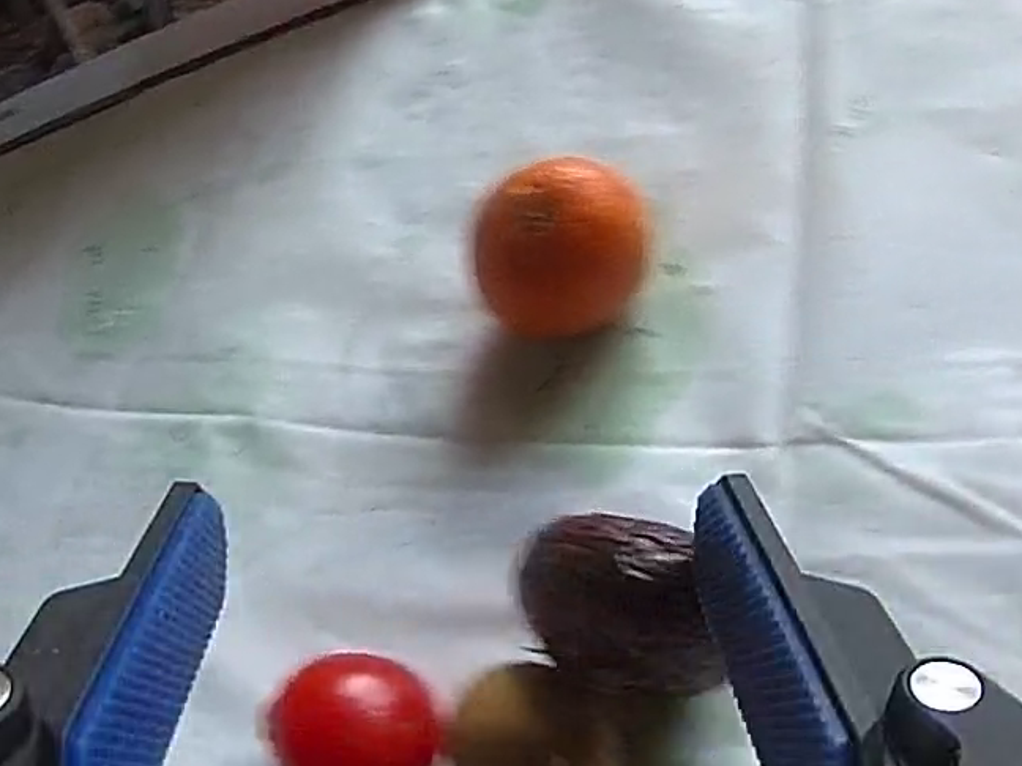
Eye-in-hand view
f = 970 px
Next: the red tomato at (350, 727) or the orange at (560, 243), which is closer to the camera?
1. the orange
2. the red tomato
Answer: 2
What's the orange at (560, 243)'s width?
1. 67 millimeters
2. 36 millimeters
3. 127 millimeters
Answer: 2
